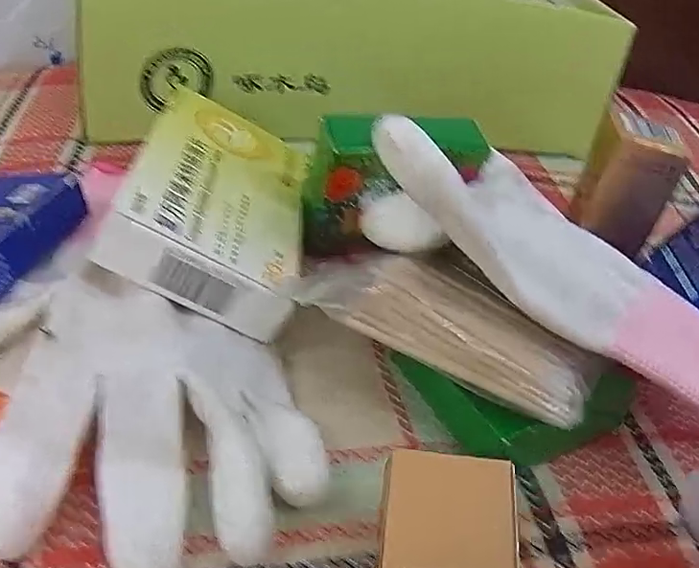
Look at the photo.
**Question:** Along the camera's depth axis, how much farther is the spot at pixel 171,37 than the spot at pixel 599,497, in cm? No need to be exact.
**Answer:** about 11cm

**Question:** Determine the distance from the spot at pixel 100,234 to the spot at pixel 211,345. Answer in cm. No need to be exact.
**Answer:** about 5cm

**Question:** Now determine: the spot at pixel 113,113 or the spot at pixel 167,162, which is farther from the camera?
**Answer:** the spot at pixel 113,113

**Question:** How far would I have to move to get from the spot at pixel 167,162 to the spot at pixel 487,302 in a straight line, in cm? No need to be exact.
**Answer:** about 12cm

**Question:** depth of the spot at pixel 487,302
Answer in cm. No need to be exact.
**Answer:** about 21cm

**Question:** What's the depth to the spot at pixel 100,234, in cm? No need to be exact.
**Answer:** about 20cm

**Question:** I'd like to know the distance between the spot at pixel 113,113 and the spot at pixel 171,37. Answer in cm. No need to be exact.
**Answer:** about 5cm

